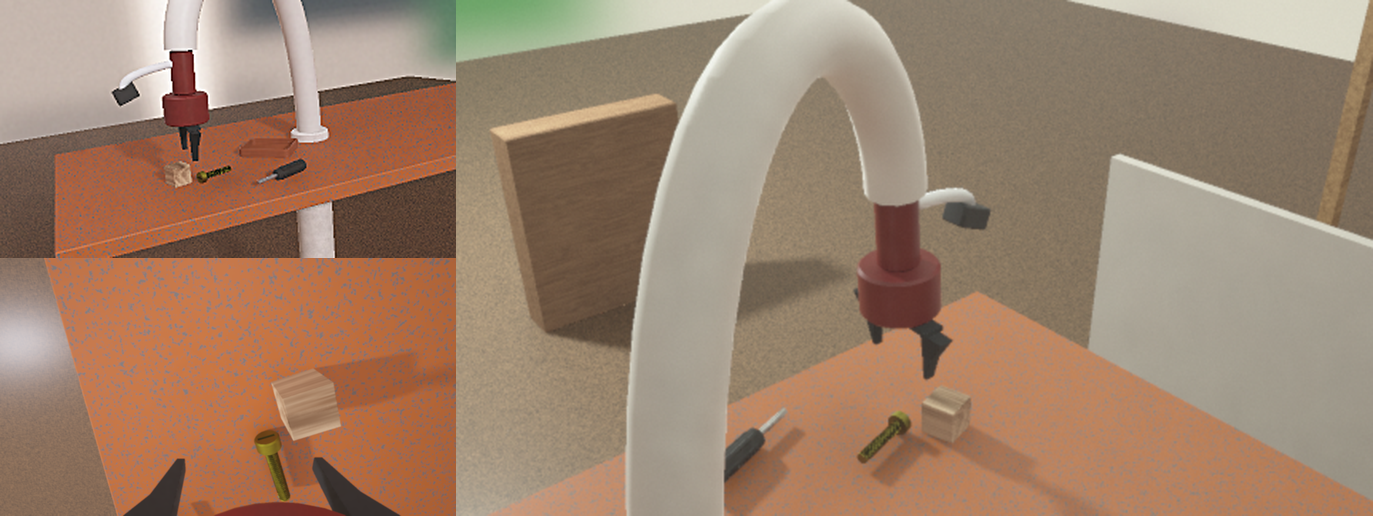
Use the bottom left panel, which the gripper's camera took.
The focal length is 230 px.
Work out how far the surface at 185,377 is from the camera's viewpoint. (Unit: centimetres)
around 19.1 cm
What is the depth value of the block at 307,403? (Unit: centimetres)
around 16.4 cm
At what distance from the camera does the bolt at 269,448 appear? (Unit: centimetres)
around 19.3 cm
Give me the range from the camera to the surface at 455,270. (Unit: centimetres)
around 17.2 cm
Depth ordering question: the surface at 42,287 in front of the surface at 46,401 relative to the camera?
yes
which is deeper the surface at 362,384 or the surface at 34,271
the surface at 34,271
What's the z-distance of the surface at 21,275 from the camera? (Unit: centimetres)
around 78.7 cm
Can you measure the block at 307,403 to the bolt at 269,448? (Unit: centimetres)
around 5.4 cm
